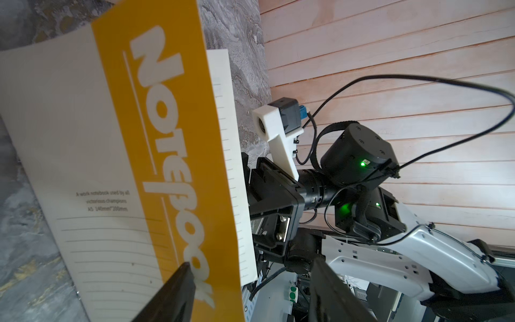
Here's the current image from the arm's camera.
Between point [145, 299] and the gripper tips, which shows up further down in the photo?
point [145, 299]
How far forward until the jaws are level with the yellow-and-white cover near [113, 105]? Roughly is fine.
approx. 1 in
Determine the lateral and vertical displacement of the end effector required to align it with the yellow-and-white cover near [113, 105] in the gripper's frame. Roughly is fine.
left by 3 in, then up by 3 in
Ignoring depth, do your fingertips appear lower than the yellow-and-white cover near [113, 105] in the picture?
yes
